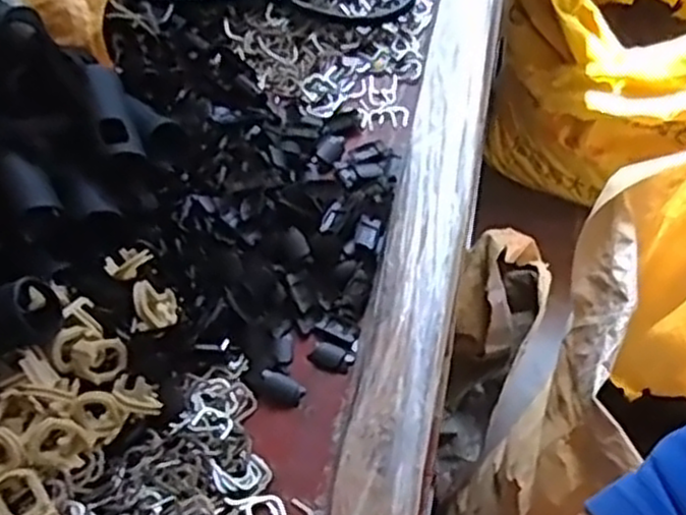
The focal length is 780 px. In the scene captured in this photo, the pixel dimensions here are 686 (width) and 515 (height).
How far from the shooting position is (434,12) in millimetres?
602

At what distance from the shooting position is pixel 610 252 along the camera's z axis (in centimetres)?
57.8

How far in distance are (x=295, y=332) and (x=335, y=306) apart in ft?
0.089

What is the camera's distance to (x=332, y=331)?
446mm

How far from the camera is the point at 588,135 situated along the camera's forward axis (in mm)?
1179

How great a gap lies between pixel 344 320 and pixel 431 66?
0.680 feet

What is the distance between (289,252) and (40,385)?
151 mm

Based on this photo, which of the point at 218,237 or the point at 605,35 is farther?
the point at 605,35

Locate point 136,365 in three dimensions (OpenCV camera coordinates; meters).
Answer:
(-0.106, 0.058, 0.419)

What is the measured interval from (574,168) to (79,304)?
0.971m

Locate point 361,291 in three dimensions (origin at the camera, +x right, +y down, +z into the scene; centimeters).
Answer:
(1.2, 2.0, 45.5)

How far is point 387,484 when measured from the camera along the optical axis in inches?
14.75

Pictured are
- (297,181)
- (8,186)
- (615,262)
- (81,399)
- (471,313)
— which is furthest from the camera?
(471,313)

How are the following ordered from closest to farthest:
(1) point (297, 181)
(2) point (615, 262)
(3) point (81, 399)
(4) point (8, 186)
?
(3) point (81, 399) < (4) point (8, 186) < (1) point (297, 181) < (2) point (615, 262)

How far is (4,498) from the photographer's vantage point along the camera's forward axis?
37.2 cm

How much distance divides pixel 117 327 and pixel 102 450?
0.070m

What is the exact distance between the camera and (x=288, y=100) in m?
0.565

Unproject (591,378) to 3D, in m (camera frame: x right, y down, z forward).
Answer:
(0.176, 0.085, 0.531)

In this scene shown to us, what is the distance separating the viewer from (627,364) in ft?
3.022

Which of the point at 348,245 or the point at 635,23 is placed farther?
the point at 635,23

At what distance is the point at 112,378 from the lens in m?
0.415

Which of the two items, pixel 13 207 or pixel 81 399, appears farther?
pixel 13 207

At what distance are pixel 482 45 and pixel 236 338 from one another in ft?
0.887
